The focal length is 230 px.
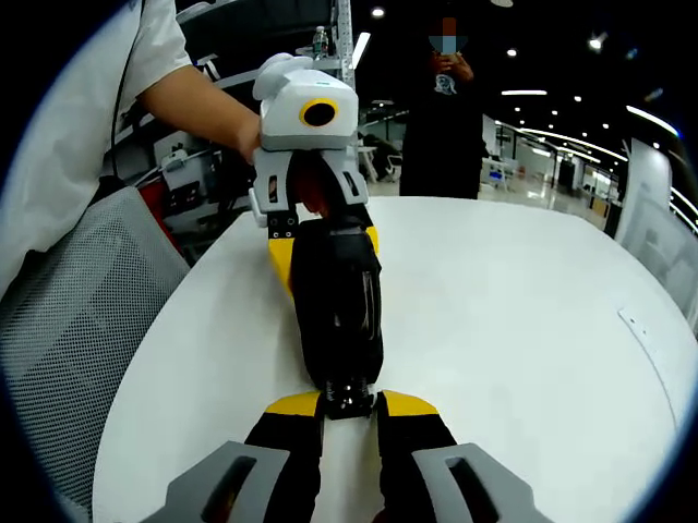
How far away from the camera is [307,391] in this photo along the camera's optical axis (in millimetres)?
133

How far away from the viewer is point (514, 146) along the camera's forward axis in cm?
372.7

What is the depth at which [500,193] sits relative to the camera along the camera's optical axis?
3.38 m

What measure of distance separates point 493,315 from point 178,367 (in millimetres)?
273

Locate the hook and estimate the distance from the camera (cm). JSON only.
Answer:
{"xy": [349, 402], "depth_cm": 11.3}

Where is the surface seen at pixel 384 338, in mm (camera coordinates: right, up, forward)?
(25, -47, 170)

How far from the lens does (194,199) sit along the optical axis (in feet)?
3.27

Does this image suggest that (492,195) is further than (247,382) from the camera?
Yes

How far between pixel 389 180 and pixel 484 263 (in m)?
4.23

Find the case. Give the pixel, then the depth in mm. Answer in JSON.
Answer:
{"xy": [339, 288], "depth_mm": 109}

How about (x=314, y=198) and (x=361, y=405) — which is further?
(x=314, y=198)

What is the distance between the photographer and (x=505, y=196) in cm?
324.7

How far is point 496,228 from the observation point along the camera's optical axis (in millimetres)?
353

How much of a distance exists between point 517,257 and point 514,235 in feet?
0.31

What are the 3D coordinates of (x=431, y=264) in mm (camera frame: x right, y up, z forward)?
(91, 14, 254)

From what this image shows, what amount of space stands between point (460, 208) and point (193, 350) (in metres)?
0.53

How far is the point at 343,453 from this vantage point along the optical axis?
0.320 feet

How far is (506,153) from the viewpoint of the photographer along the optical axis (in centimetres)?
390.0

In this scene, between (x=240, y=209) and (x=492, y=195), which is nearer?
(x=240, y=209)
